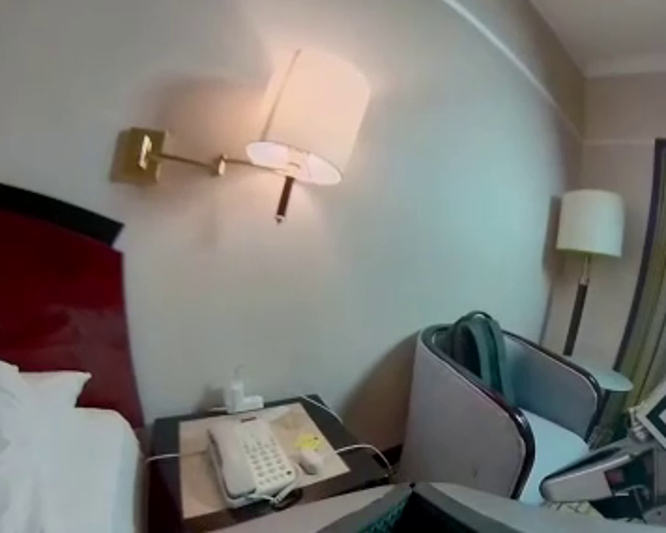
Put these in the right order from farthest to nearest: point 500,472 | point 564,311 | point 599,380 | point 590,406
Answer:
point 564,311, point 599,380, point 590,406, point 500,472

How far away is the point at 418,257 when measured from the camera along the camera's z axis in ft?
3.616

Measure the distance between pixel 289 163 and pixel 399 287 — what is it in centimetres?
59.8

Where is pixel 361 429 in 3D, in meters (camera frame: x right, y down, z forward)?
(0.094, 0.671, 1.052)

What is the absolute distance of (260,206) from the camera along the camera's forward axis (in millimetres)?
843

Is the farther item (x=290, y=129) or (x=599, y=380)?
(x=599, y=380)

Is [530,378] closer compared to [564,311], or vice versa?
[530,378]

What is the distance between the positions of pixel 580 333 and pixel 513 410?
1.704m

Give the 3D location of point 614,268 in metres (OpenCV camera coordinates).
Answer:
(1.972, -0.116, 1.431)

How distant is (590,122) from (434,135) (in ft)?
6.272

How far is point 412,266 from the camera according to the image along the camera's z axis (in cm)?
109.6

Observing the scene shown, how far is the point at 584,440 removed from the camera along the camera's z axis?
0.728m

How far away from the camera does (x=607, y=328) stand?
1.397m

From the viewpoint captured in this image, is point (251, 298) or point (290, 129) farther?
point (251, 298)

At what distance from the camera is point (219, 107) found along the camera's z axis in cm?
76.9

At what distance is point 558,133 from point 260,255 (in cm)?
204.3

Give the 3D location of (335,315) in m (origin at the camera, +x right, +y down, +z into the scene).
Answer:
(0.006, 0.163, 0.969)

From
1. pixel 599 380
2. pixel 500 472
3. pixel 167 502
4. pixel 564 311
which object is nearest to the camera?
pixel 167 502

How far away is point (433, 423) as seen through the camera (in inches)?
32.77

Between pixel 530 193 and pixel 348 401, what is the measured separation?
60.29 inches

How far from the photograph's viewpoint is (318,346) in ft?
3.113

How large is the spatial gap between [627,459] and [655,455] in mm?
26

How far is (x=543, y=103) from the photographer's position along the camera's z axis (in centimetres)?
143.9
